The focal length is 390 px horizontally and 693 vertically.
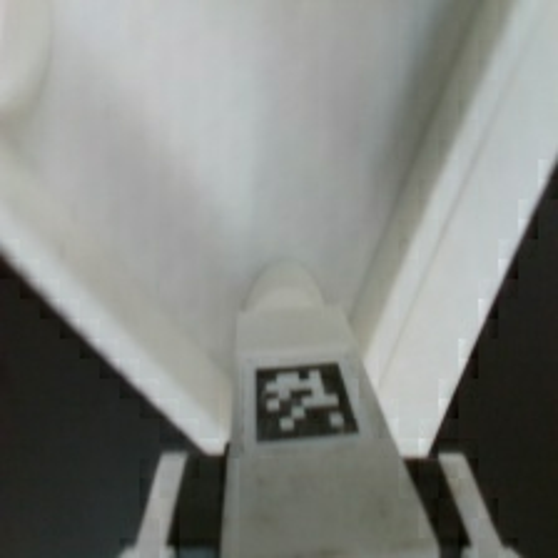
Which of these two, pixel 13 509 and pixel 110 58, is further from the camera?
pixel 13 509

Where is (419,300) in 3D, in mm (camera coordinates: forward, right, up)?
(123, 43, -5)

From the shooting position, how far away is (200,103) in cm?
13.9

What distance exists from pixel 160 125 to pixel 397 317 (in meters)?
0.089

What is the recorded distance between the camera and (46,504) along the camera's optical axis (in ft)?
0.523

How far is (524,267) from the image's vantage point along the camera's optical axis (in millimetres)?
150

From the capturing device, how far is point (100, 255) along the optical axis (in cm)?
14.1

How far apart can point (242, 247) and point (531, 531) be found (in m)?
0.136

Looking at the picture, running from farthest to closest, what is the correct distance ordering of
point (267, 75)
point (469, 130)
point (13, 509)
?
point (13, 509) > point (267, 75) > point (469, 130)

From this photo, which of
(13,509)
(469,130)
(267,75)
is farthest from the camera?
(13,509)

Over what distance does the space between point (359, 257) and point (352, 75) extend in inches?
1.46

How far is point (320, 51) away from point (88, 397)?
0.376 feet

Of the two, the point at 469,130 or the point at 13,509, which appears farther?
the point at 13,509

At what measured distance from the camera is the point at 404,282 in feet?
0.401

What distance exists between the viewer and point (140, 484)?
0.522 ft

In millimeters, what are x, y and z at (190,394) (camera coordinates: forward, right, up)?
(127, -30, -22)

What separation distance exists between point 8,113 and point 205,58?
0.224 ft

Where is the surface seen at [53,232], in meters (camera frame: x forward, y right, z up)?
(0.128, -0.074, 0.008)

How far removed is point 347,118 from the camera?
0.141 meters

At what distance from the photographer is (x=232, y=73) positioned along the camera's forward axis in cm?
13.8

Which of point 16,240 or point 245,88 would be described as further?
point 245,88

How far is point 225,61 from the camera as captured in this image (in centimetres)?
13.8

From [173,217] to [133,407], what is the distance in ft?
0.152
